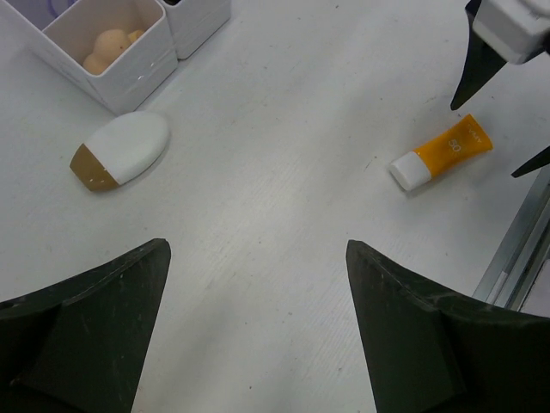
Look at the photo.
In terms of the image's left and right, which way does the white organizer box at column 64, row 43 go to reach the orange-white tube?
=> Right
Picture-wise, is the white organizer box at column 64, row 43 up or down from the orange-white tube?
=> Up
